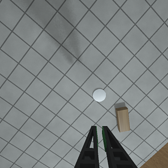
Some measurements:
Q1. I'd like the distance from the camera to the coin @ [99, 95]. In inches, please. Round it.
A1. roughly 6 in

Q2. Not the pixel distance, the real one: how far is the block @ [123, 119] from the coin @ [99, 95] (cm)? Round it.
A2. roughly 6 cm

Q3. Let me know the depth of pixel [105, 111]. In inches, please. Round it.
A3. roughly 7 in

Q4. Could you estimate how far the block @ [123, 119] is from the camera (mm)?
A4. roughly 164 mm

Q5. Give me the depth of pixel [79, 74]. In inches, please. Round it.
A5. roughly 6 in

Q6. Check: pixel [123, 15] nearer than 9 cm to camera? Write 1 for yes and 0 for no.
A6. 0

